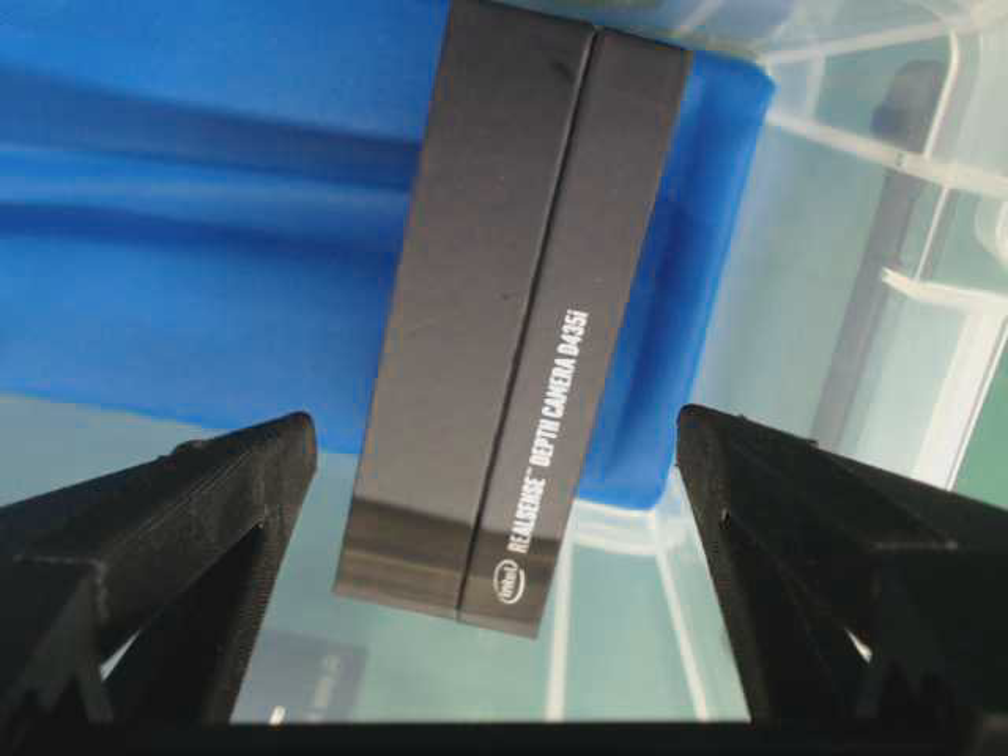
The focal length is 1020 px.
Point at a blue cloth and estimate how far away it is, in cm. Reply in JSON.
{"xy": [188, 237], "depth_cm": 32.4}
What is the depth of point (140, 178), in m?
0.320
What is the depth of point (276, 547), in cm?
14.8
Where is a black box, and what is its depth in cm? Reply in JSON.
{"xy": [512, 315], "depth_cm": 23.0}
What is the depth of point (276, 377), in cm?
33.4
